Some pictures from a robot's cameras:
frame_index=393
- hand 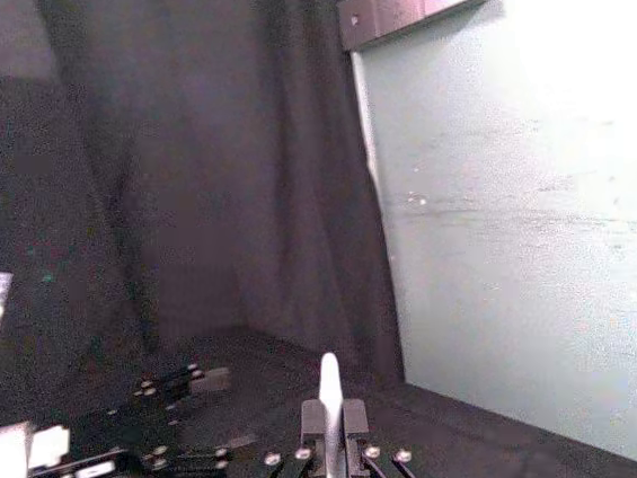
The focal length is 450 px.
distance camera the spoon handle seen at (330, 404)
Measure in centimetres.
15.0 cm

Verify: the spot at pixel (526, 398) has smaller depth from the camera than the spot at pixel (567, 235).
No

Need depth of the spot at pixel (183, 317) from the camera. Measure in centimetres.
82.2 cm

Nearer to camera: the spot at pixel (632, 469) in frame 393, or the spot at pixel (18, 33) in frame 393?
The spot at pixel (632, 469) in frame 393

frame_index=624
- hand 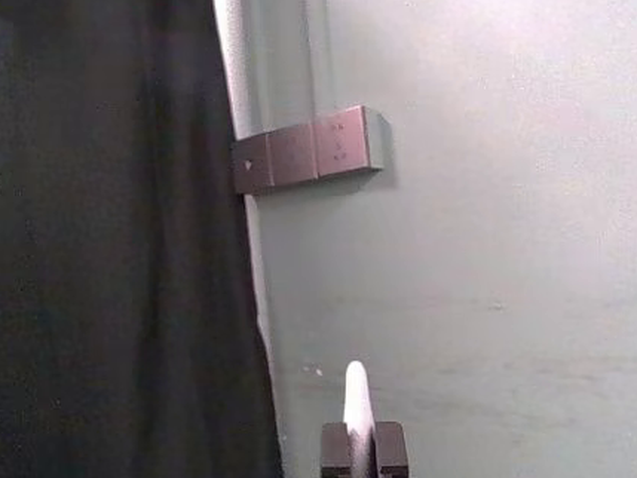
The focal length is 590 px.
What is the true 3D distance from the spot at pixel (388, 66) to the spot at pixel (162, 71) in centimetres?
36.7 cm

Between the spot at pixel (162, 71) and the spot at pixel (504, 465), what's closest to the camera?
The spot at pixel (504, 465)

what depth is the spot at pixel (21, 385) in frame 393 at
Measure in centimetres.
66.0 cm

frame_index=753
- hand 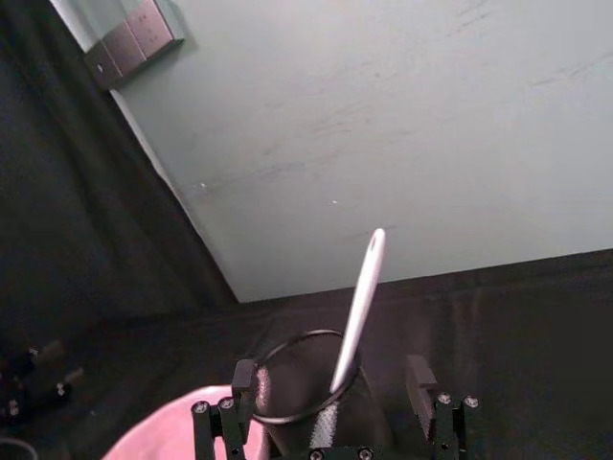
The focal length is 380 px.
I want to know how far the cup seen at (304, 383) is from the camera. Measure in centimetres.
30.7 cm

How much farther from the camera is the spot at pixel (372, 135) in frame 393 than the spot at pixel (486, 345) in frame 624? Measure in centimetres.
12.8 cm

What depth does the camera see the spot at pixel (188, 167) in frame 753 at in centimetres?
95.5 cm

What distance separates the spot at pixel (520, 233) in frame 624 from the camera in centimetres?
71.8 cm

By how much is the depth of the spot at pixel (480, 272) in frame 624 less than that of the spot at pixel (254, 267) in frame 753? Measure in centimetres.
28.0 cm

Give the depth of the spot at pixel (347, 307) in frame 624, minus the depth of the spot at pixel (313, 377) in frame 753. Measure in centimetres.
57.4 cm

